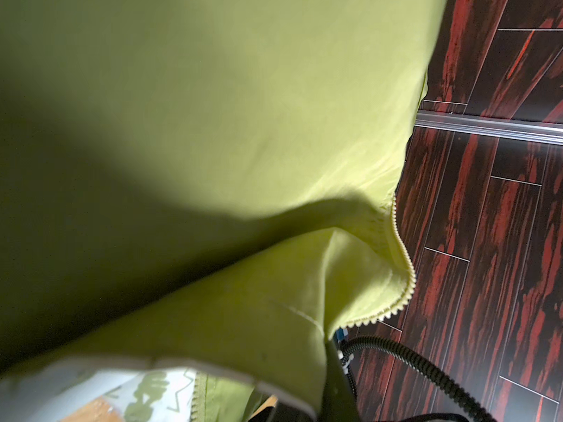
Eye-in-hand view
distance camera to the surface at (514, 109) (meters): 0.520
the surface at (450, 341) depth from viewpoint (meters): 0.547
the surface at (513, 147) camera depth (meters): 0.563
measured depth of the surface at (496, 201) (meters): 0.557
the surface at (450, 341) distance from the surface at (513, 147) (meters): 0.512
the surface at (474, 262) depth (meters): 0.554
